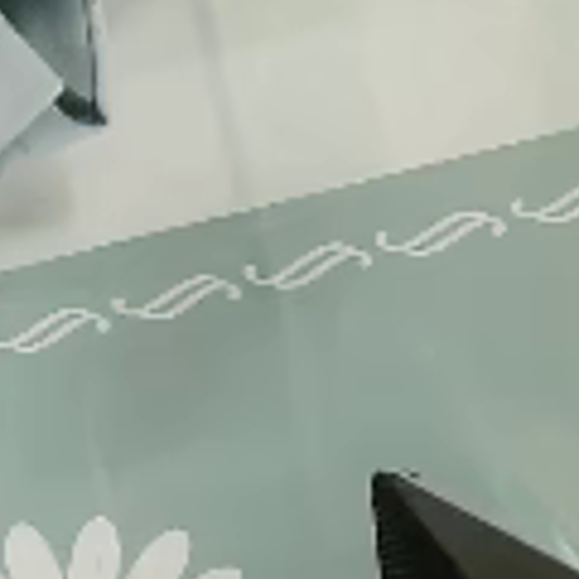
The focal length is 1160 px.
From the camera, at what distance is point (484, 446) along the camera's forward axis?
12.72 inches

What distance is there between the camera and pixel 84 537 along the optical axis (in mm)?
315

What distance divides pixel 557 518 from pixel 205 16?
0.170 meters

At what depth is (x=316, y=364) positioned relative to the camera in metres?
0.309

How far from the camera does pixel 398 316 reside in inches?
12.12

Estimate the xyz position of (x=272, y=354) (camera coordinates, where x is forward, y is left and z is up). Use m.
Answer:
(0.306, 0.004, -0.017)

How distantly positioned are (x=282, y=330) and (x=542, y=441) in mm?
80

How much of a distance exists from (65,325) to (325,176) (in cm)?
7.7

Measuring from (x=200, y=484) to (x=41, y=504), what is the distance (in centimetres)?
4.4

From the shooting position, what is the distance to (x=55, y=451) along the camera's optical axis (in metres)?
0.306

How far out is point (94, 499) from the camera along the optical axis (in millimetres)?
312

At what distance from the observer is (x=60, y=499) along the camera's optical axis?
12.23 inches

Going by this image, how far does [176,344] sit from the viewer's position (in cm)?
30.2

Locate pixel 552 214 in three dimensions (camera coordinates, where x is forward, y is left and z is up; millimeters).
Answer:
(305, -67, 19)

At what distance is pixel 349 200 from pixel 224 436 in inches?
2.83

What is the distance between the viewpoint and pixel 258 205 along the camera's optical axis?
0.963 ft

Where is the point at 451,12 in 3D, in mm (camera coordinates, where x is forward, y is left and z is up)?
(286, -38, 66)
